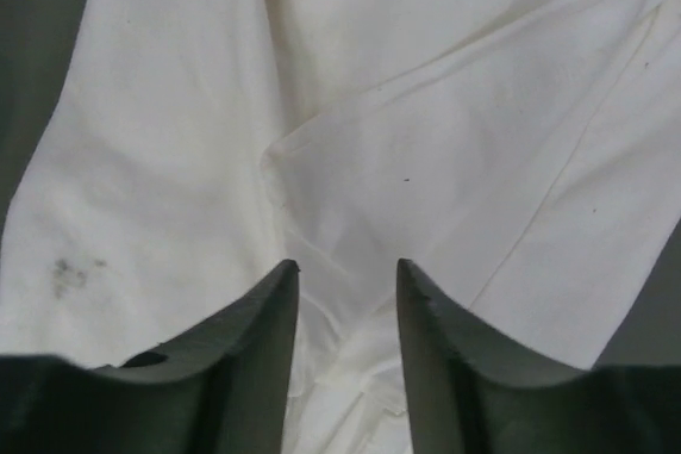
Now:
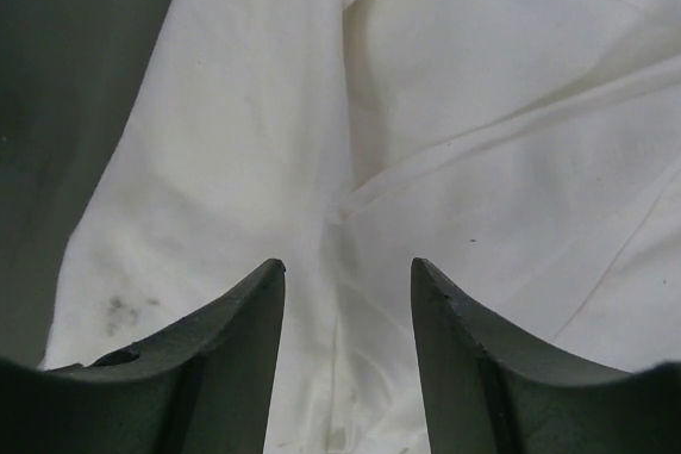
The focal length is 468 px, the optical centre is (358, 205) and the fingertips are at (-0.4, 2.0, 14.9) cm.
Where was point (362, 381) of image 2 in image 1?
[307, 323]
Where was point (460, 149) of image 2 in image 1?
[388, 92]
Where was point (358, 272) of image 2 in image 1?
[296, 217]
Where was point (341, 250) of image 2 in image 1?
[277, 197]
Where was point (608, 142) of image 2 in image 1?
[527, 74]
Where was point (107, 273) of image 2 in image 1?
[51, 236]
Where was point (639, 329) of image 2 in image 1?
[575, 258]
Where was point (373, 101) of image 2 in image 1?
[298, 50]
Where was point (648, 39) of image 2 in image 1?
out of view
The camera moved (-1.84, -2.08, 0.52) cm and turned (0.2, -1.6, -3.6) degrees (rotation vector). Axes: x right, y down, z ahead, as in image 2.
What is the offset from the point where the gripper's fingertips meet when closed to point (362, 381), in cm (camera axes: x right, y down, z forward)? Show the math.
Match in image 1: (307, 323)
Lens distortion: small
Without the rotation = (307, 323) rotated by (-0.2, 1.6, 3.6) degrees = (313, 321)
Parallax in y = 321 - 381 = -60 px
Pixels from centre = 321 - 205 = 116 px
Depth = (focal length · move down - pixels from centre · move ahead) / parallax = (468 · (-2.08) - 116 · 0.52) / (-60) = (-973.44 - 60.32) / (-60) = -1033.76 / (-60) = 17.2 cm
Right of the camera = (x - centre x) · depth / focal length = (362 - 358) · 17.2 / 468 = 0.1 cm
Down from the camera = (y - centre y) · depth / focal length = (381 - 205) · 17.2 / 468 = 6.5 cm
Offset = (right, down, depth) - fingertips = (0.1, 6.5, 17.2) - (-0.4, 2.0, 14.9) = (0.5, 4.5, 2.3) cm
Would the fingertips close on that exact spot? no
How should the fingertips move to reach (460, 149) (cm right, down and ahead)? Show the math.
Match in image 1: (388, 92)
Lens distortion: small
Without the rotation = (388, 92) rotated by (-0.2, 1.6, 3.6) degrees = (408, 96)
Parallax in y = 96 - 149 = -53 px
Pixels from centre = 96 - 205 = -109 px
Depth = (focal length · move down - pixels from centre · move ahead) / parallax = (468 · (-2.08) - (-109) · 0.52) / (-53) = (-973.44 - (-56.68)) / (-53) = -916.76 / (-53) = 17.3 cm
Right of the camera = (x - centre x) · depth / focal length = (460 - 358) · 17.3 / 468 = 3.8 cm
Down from the camera = (y - centre y) · depth / focal length = (149 - 205) · 17.3 / 468 = -2.1 cm
Offset = (right, down, depth) - fingertips = (3.8, -2.1, 17.3) - (-0.4, 2.0, 14.9) = (4.2, -4.1, 2.4) cm
Would the fingertips close on that exact spot? no
